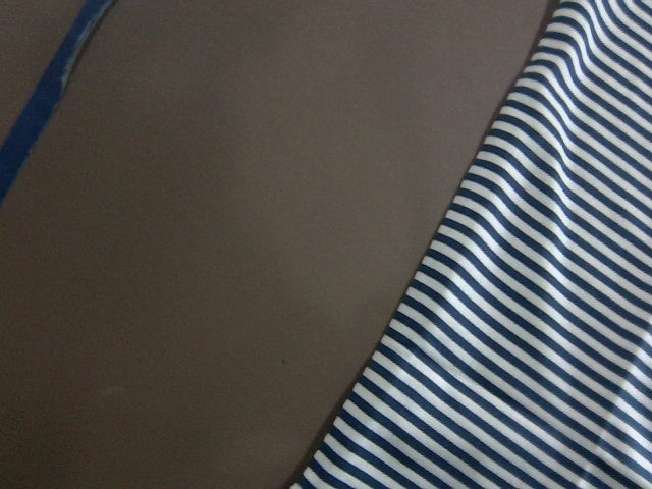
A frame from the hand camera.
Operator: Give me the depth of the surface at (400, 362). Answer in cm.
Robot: 16.0
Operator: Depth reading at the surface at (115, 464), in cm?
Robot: 15.6
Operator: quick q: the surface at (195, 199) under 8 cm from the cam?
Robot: no
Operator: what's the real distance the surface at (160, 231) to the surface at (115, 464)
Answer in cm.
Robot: 7.8
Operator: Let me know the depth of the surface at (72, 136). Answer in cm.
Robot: 16.6
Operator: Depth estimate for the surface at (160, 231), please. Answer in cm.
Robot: 16.4
